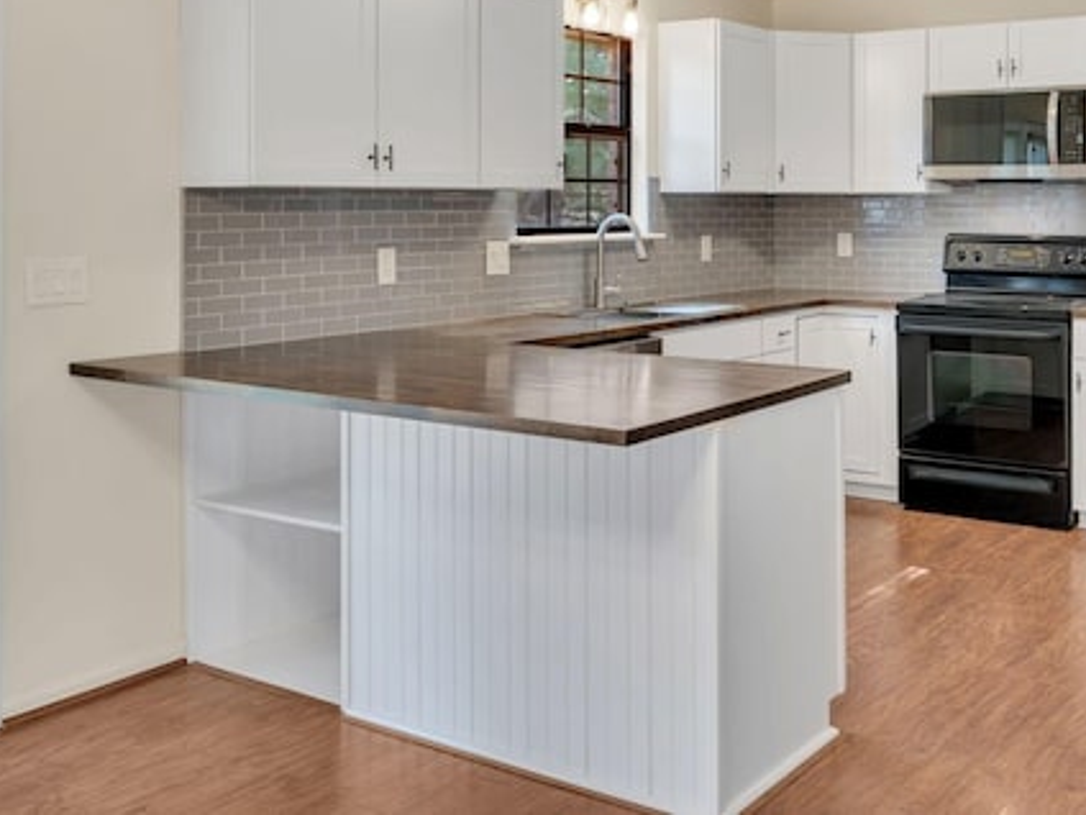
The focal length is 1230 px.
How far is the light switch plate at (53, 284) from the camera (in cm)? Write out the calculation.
Endpoints: (25, 281), (88, 281)
True span ≈ 15.8 cm
Span in the image = 88 - 25 = 63 px
Distance from the camera = focal length * true span / span in the image = 1230 * 15.8 / 63 = 308.5 cm
